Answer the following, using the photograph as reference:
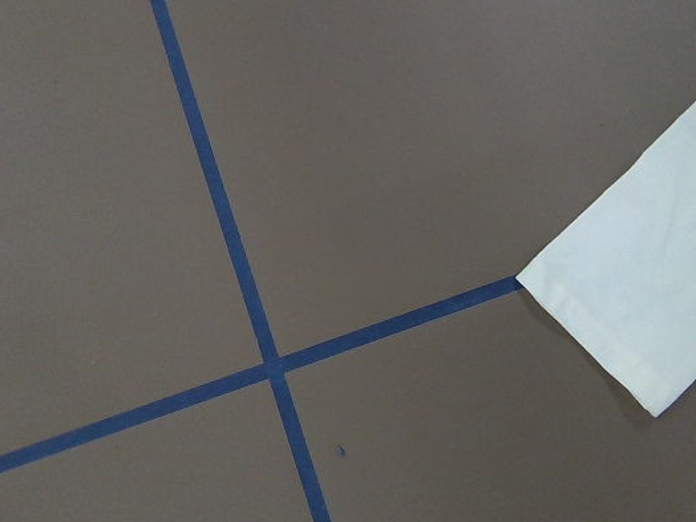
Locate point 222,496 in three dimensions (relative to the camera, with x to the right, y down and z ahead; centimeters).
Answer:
(-7.6, 14.2, 38.1)

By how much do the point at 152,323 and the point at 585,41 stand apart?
0.345m

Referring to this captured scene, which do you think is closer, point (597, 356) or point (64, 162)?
point (597, 356)

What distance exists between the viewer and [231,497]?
1.248 feet

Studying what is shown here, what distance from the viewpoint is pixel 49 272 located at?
0.404 metres

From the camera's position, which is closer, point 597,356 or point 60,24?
point 597,356

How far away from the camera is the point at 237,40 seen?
42.3 centimetres

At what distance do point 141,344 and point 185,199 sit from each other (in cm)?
9.7

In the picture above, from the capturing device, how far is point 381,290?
0.396 metres

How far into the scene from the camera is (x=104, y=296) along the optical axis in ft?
1.313

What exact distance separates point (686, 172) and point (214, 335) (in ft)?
1.067

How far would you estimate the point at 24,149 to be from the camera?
416 mm

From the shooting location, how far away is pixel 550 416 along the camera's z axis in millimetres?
381

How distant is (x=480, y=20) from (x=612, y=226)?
16.7 cm

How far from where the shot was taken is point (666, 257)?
392mm

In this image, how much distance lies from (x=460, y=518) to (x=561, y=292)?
0.498 ft

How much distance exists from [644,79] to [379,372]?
267 mm

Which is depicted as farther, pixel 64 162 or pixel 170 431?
pixel 64 162

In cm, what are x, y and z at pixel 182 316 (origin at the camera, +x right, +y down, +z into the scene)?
(-10.5, 3.5, 39.7)

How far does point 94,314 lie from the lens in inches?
15.71

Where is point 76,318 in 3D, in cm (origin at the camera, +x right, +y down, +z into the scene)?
(-17.2, 3.6, 39.9)
